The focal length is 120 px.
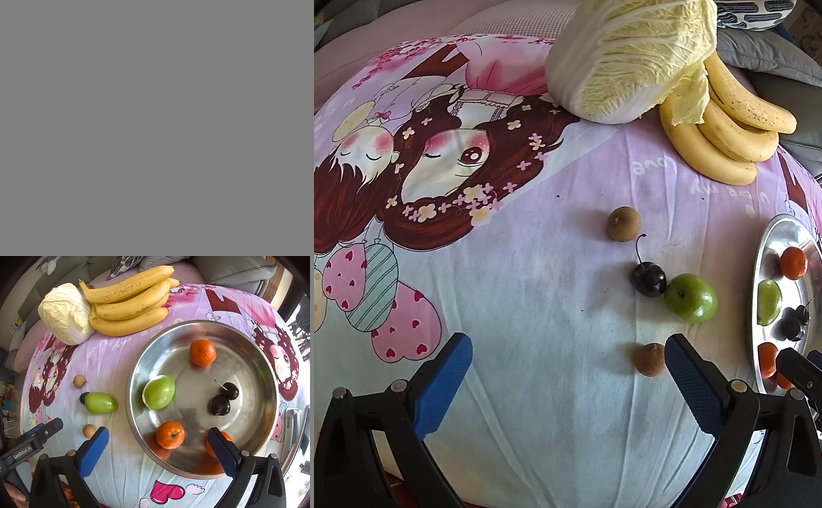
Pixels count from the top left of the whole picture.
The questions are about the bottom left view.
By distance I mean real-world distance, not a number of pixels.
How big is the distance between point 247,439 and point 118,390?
229 mm

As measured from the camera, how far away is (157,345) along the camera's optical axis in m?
0.173

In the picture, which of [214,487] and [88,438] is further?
[88,438]

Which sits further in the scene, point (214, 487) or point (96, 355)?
point (96, 355)

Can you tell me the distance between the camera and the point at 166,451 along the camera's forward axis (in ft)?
0.485

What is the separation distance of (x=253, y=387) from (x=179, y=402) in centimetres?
13.2

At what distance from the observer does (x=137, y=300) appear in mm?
167

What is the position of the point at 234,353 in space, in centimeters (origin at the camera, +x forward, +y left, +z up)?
(16.6, -13.5, 6.8)

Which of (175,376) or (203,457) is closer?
(203,457)

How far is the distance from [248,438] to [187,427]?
0.103 metres

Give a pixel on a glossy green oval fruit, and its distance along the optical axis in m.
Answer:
(159, 392), 0.149 m

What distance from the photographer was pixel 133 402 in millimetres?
159

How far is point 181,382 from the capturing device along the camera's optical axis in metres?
0.180

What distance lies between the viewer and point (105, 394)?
0.590 feet

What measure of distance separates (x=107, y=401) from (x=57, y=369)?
234 millimetres

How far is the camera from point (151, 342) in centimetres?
16.8

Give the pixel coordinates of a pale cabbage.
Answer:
(65, 314)

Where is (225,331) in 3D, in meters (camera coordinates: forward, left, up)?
(0.154, -0.114, 0.102)

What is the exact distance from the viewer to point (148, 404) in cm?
15.2
